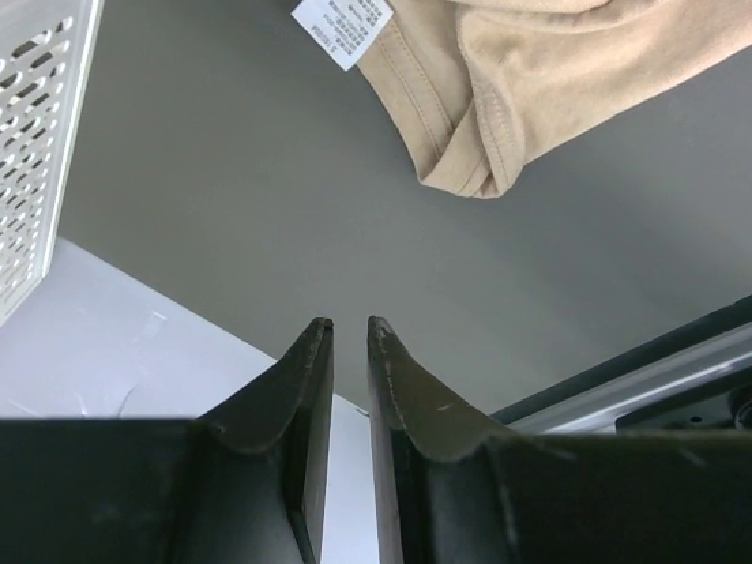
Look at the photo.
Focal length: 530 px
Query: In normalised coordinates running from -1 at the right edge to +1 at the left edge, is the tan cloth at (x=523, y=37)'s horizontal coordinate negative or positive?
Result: negative
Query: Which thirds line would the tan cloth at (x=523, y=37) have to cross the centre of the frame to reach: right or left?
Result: left
